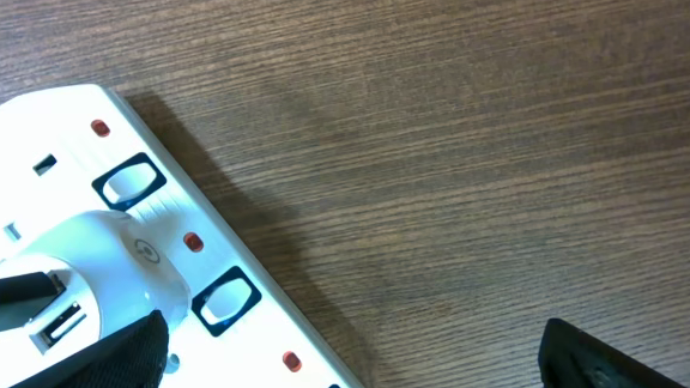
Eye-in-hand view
### Compute the depth difference, point (480, 277) minus point (151, 351).
Approx. 67 mm.

### Point (570, 159) — depth?
Approx. 157 mm.

### Is point (42, 168) more distant from the camera than 300 mm? Write 1 for yes and 0 for no.
0

### Pick the nearer of point (629, 380) and point (607, 162).
Point (629, 380).

### From point (607, 162), how far is point (42, 168)?
Approx. 215 mm.

### Compute the norm of the vector from point (480, 277) to point (570, 159).
Approx. 61 mm.

### So is point (96, 262) further from the camera than 70 mm, would you say? Write 1 for yes and 0 for no.
1

